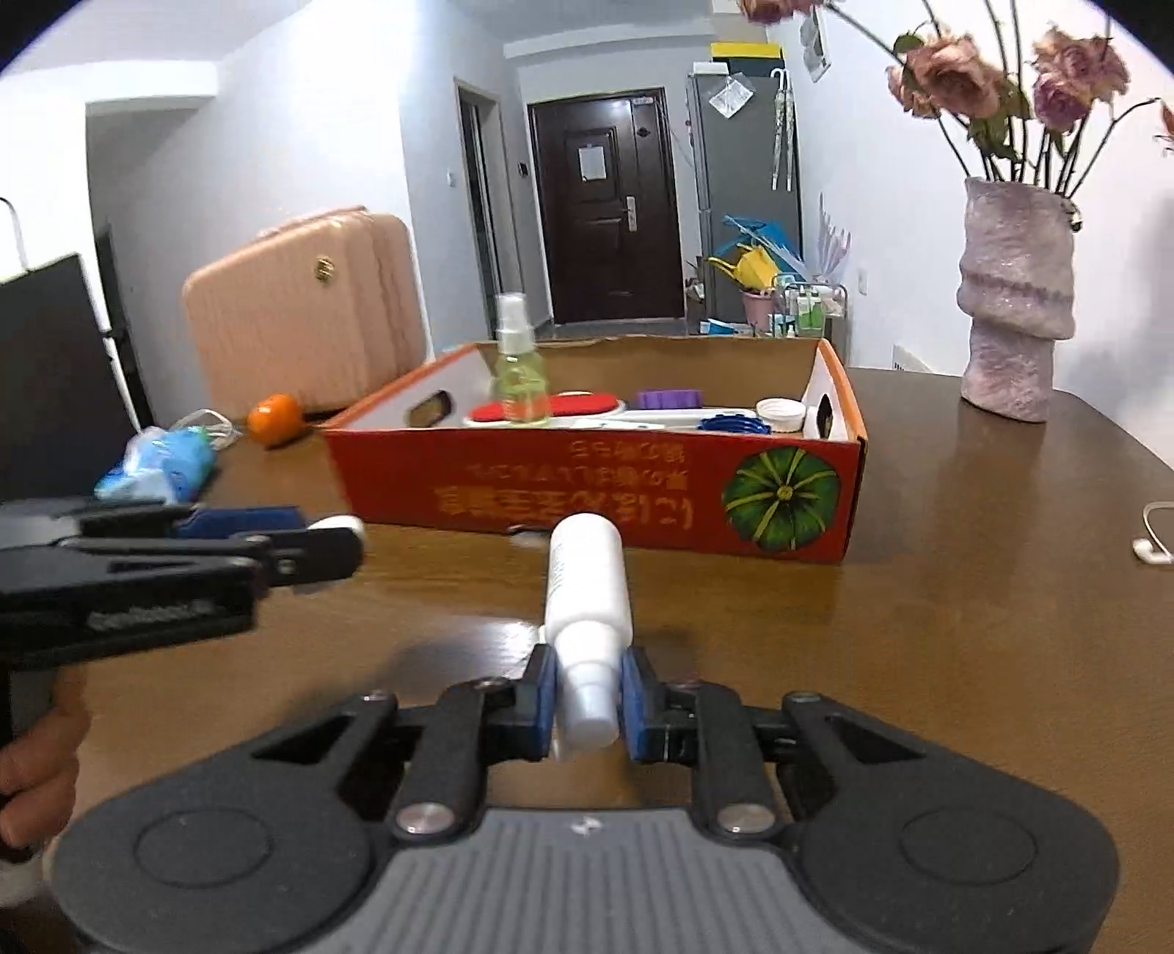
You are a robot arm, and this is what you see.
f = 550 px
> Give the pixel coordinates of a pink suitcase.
column 309, row 301
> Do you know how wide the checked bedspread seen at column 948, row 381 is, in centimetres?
I can't answer that: there isn't a checked bedspread in the photo.
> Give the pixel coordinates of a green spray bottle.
column 519, row 375
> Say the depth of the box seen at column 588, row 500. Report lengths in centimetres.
29.4 centimeters
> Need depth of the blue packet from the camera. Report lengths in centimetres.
41.5 centimeters
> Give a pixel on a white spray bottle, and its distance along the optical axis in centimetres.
column 588, row 588, 16.8 centimeters
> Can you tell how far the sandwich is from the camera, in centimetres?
No sandwich in view, so I can't say.
